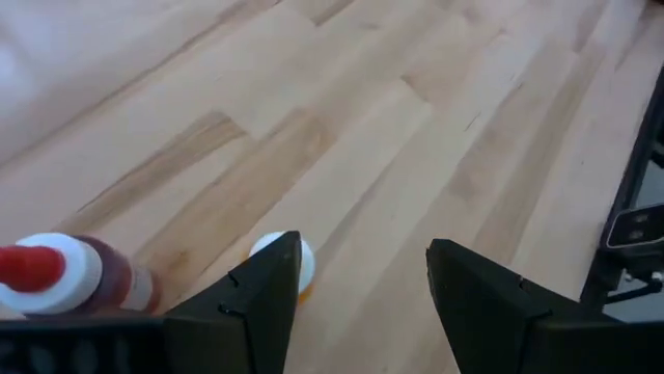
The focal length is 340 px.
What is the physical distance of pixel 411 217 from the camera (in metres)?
0.259

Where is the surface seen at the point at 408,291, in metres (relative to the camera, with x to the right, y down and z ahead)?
(0.052, 0.072, 0.238)

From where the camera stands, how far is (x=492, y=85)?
32.7 centimetres

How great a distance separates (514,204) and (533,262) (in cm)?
5.0

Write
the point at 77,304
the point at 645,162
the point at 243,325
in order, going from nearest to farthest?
the point at 243,325, the point at 77,304, the point at 645,162

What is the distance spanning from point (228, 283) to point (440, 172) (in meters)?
0.239

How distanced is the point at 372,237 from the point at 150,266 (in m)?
0.148

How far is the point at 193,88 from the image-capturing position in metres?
0.254

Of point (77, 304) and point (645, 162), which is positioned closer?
point (77, 304)

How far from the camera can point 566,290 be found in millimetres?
268

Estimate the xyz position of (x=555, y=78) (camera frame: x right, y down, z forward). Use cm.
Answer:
(23.3, -11.8, 35.1)

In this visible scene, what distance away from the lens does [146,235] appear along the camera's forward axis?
212mm

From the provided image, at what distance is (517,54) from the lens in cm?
35.1

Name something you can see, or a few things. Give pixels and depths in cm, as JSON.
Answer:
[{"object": "red bottle", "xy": [62, 275], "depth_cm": 11.3}]

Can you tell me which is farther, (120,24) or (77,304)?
(120,24)

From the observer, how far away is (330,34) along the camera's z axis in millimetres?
303

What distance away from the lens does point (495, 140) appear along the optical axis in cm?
30.4

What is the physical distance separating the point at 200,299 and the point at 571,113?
39.5 centimetres
